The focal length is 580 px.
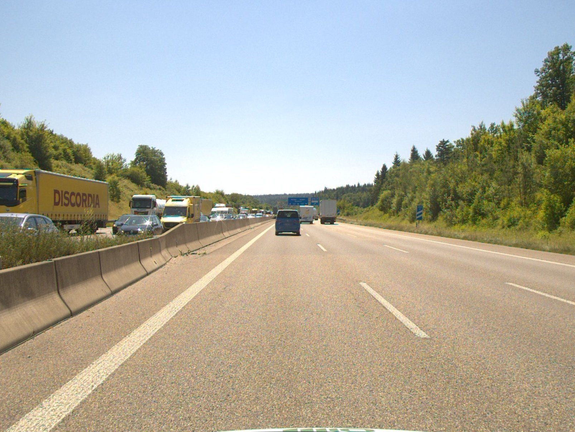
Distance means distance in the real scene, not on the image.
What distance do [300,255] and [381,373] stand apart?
1598 cm

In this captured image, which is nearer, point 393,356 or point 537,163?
point 393,356

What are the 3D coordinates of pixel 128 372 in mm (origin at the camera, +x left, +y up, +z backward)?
(1520, -1427, -5594)

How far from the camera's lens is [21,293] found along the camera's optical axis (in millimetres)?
7286

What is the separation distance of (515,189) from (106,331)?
41.3 metres

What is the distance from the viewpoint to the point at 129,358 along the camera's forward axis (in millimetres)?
6199

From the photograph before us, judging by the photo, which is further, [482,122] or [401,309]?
[482,122]

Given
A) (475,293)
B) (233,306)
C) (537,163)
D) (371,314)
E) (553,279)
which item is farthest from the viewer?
(537,163)

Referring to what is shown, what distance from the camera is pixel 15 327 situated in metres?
6.95

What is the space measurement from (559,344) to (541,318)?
6.20 ft

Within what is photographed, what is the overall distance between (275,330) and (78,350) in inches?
97.4

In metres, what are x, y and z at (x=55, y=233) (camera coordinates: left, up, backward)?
(3.87, -0.28, -9.75)

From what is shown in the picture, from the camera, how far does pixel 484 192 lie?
51.0 metres

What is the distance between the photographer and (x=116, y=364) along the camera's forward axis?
595 cm

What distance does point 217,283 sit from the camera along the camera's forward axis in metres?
12.7

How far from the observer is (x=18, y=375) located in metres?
5.50

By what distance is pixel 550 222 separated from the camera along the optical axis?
3603 cm

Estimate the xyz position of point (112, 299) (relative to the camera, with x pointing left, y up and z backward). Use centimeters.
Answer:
(314, -142, -1045)

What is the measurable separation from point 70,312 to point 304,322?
11.2ft

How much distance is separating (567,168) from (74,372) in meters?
36.5

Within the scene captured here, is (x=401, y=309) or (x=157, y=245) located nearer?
(x=401, y=309)

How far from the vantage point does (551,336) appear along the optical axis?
7.44 meters

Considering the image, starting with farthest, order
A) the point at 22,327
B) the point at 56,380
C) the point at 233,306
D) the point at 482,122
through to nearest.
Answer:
the point at 482,122 > the point at 233,306 > the point at 22,327 > the point at 56,380
